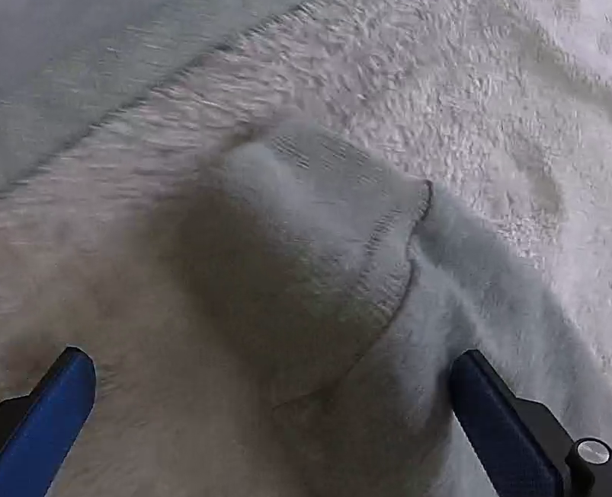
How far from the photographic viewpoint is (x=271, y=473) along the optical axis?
0.125 metres

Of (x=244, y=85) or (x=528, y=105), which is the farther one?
(x=528, y=105)

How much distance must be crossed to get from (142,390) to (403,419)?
0.072 metres

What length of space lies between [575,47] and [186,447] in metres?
0.292

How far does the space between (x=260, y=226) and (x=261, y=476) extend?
2.88 inches

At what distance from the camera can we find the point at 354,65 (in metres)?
0.169

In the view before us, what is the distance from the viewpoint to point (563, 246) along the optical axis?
186 millimetres

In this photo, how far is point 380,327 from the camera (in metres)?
0.117

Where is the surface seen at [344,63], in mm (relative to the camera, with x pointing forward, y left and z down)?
(168, -15, -70)

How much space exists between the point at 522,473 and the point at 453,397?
0.125 feet

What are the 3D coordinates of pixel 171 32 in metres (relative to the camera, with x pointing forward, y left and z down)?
(0.150, 0.048, -0.078)

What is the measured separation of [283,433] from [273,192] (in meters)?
0.071

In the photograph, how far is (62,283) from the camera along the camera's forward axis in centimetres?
12.3

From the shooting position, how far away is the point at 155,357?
0.126 meters

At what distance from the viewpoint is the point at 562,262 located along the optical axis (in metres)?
0.184

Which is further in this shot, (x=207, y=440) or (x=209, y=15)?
(x=209, y=15)

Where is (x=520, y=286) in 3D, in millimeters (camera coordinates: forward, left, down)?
(137, -69, 13)

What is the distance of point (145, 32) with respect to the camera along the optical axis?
0.484 feet

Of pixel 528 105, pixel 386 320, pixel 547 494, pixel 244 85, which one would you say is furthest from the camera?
pixel 528 105

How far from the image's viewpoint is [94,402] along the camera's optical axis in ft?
0.386

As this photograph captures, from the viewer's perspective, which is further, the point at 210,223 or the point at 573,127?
the point at 573,127

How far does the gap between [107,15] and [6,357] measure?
124 mm

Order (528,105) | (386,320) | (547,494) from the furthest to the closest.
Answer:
(528,105), (386,320), (547,494)
